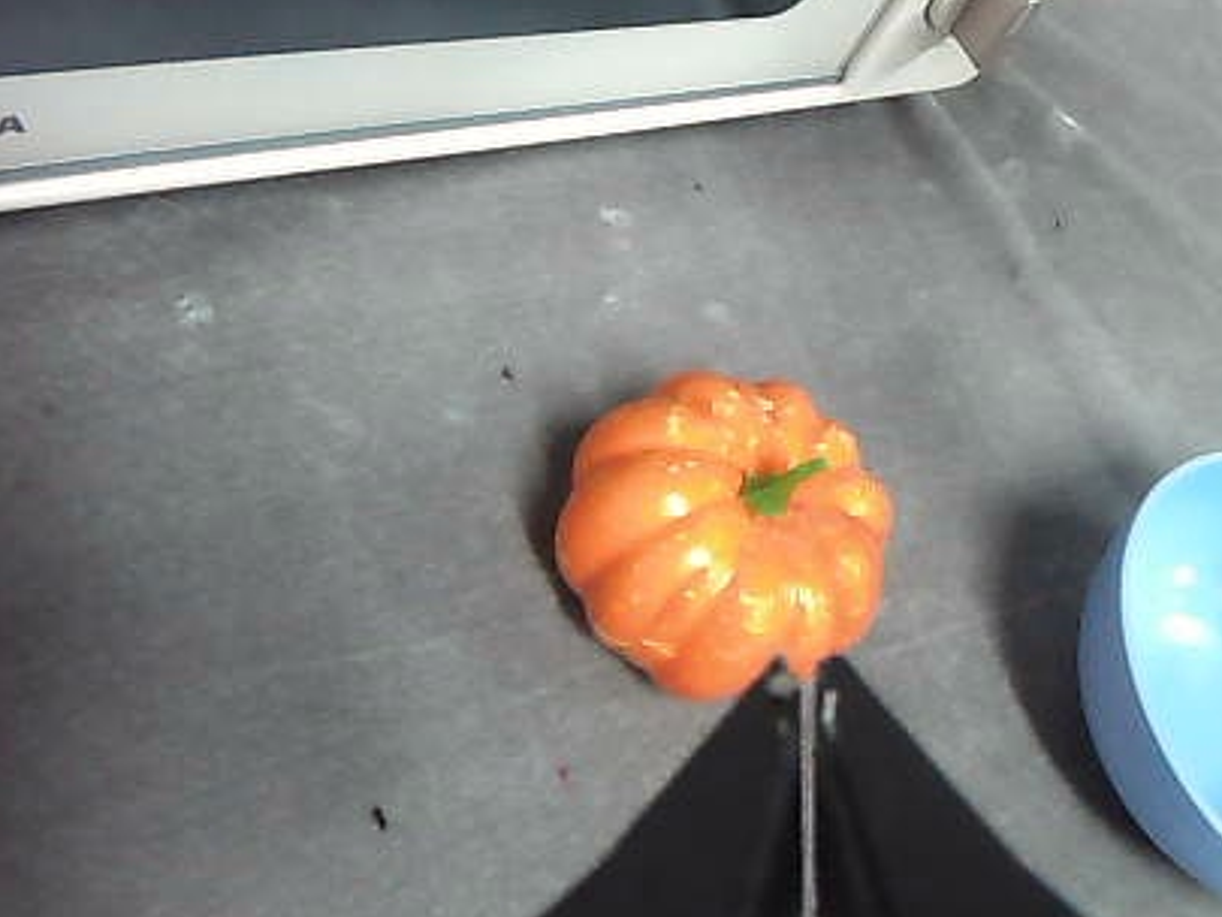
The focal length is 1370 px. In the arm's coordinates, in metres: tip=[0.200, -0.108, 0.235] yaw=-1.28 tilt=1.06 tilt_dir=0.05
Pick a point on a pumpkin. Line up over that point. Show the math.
Pumpkin: at (722, 568)
Going straight down, the gripper lands: below the picture
Offset right in the picture ≈ 0.042 m
Offset up in the picture ≈ 0.106 m
Picture right, in the arm's axes = (cos(yaw), sin(yaw)) = (cos(-1.28), sin(-1.28)) = (0.287, -0.958)
Picture up, in the arm's axes = (-sin(yaw), cos(yaw)) = (0.958, 0.287)
Move = offset right · picture right + offset up · picture up = 0.042 · (0.287, -0.958) + 0.106 · (0.958, 0.287) = (0.114, -0.010) m
Target = tip + move = (0.200, -0.108) + (0.114, -0.010) = (0.314, -0.118) m
Distance to move = √(0.114² + (-0.010)²) = 0.114 m
Lined up already (within 0.02 m)? 0.114 ≥ 0.02, so no
